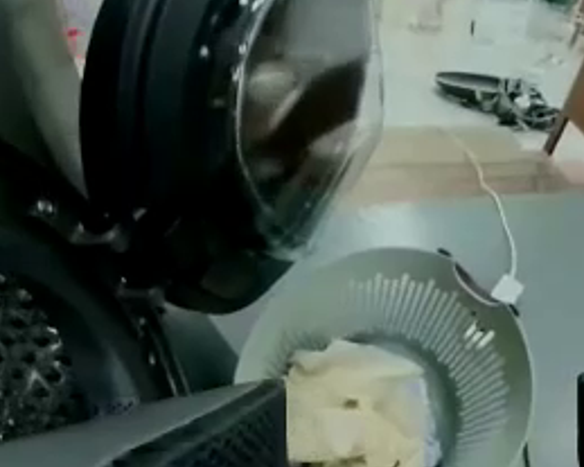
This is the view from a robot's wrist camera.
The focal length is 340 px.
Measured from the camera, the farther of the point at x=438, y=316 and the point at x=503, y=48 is the point at x=503, y=48.
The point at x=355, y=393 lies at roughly 17 in from the camera.
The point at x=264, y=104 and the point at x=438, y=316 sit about 17 in from each other.
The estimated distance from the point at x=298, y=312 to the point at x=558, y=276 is 26 in.
